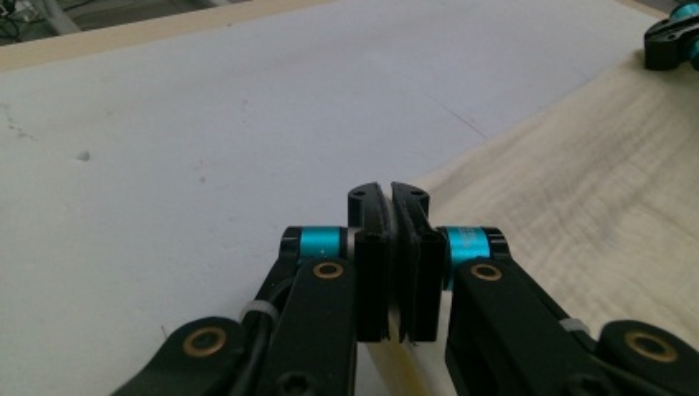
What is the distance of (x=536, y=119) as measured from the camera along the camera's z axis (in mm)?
229

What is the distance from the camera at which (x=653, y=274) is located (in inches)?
6.25

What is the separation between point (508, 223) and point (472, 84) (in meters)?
0.12

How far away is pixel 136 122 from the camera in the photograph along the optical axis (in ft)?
0.61

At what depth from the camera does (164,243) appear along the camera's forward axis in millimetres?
143

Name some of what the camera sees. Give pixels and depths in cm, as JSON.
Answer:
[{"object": "cloth", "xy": [577, 180], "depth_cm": 19.2}]

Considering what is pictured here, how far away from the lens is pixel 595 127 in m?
0.23

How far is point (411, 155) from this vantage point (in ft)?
0.63

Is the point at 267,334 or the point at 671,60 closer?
the point at 267,334

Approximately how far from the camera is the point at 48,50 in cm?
22.6

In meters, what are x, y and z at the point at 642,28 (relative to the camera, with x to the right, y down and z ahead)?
(0.297, -0.170, 0.359)

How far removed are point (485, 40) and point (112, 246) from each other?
0.985 feet

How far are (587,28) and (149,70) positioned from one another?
38.5 cm

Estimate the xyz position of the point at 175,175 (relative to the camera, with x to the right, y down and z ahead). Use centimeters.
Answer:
(-8.1, -1.0, 16.7)

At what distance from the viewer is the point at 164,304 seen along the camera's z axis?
0.13 metres

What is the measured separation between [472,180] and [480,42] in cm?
16.8

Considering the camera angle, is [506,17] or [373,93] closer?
[373,93]

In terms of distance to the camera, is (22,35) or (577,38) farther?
(22,35)
